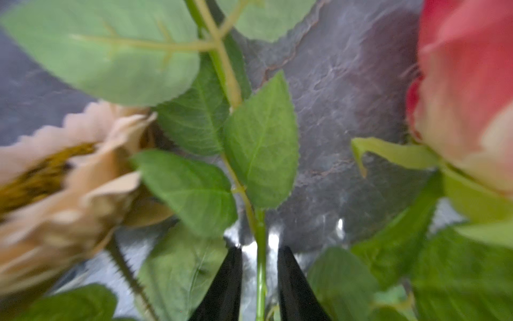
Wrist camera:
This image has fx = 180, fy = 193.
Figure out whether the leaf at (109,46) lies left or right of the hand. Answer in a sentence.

Relative to my fingers, the leaf at (109,46) is on my left.

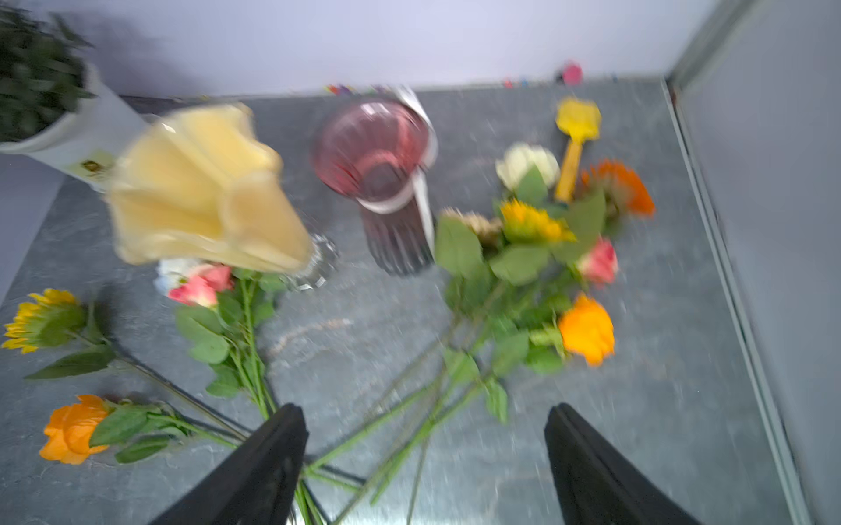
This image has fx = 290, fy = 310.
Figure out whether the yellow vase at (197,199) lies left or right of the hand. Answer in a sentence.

Relative to my fingers, the yellow vase at (197,199) is on my left.

